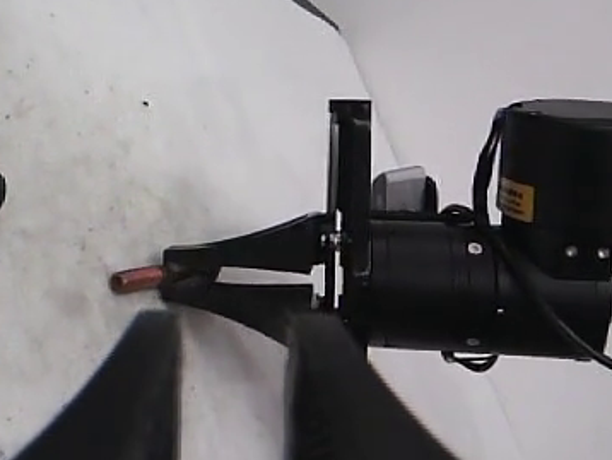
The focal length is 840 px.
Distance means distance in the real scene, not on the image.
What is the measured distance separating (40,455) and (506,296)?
0.946 ft

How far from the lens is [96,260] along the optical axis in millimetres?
348

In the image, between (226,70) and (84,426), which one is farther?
(226,70)

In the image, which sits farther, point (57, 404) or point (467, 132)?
point (467, 132)

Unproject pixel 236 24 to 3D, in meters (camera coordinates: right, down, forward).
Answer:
(-0.052, -0.157, 0.632)

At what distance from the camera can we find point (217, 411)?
0.38m

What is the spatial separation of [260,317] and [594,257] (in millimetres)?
135

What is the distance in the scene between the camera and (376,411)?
0.09 metres

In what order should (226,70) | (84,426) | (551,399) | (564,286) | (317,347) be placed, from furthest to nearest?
1. (551,399)
2. (226,70)
3. (564,286)
4. (317,347)
5. (84,426)

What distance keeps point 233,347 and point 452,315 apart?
0.12 meters

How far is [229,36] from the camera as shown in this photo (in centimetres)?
60.9

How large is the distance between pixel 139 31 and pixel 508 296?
0.857 feet

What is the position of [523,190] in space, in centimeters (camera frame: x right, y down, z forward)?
(8.6, -1.6, 34.5)

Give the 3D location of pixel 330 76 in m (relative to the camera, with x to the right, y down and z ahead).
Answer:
(0.024, -0.147, 0.803)

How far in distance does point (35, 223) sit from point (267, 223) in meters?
0.21

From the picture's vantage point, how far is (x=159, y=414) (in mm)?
97

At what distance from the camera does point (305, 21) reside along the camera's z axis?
81.6 cm

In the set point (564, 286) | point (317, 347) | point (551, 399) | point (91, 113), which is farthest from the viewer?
point (551, 399)

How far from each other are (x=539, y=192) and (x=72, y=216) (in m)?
0.19

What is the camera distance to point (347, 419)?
9.0cm

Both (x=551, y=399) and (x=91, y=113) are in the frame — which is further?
(x=551, y=399)

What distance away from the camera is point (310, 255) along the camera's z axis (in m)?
0.36

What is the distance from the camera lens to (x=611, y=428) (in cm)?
77.8
